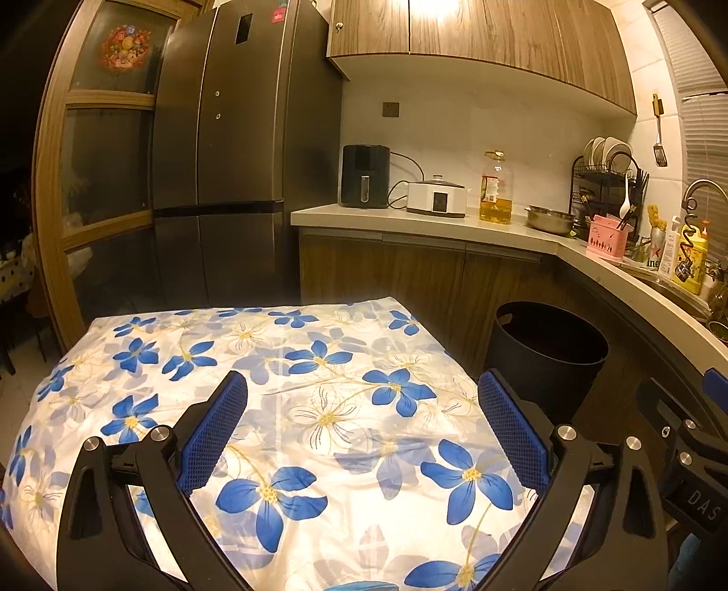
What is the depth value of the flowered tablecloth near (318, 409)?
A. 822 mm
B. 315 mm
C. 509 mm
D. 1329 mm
B
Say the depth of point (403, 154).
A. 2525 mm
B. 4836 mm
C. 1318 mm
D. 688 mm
C
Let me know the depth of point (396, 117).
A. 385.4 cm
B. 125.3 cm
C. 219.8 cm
B
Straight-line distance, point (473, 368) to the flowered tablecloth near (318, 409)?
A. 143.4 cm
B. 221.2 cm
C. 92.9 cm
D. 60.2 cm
C
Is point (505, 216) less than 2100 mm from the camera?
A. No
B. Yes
B
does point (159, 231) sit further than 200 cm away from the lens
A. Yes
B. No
B
